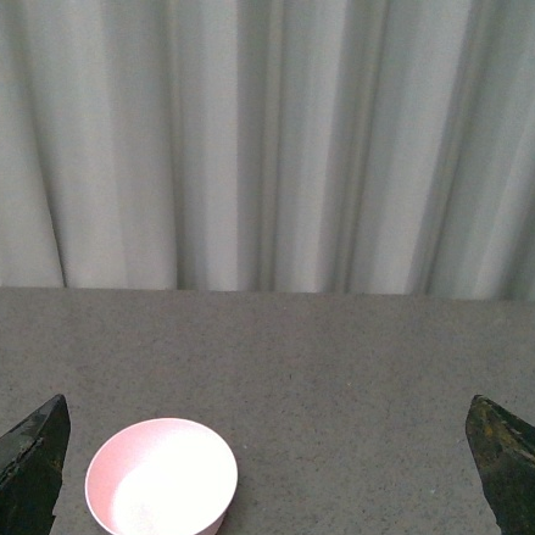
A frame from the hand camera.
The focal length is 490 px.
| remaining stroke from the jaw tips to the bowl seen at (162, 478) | 8.8 in |
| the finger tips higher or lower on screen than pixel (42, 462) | higher |
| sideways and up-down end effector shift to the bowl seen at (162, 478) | 2.4 in to the left, 11.6 in down |
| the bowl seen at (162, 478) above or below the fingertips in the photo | below |
